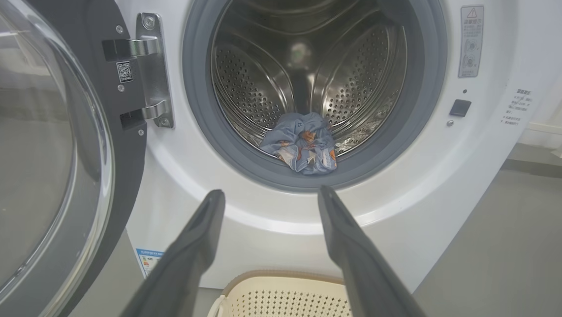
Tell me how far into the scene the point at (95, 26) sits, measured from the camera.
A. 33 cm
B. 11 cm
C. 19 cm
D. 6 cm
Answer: C
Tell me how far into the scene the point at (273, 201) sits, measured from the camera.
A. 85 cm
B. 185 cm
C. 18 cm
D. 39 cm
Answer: D
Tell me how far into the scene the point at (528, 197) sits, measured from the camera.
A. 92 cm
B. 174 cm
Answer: A
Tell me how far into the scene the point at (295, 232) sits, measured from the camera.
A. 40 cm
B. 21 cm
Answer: A
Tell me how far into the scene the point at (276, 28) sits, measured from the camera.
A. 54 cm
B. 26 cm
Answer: A
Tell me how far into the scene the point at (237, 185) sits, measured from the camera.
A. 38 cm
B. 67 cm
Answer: A
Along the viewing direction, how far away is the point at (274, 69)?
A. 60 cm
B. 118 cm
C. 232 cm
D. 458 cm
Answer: A
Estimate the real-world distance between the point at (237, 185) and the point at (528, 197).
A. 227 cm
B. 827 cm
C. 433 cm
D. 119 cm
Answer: D
